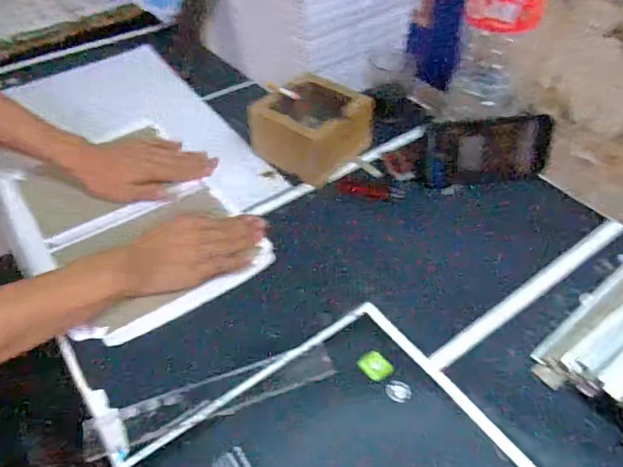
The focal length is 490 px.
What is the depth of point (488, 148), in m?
0.649
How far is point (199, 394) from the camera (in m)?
0.455
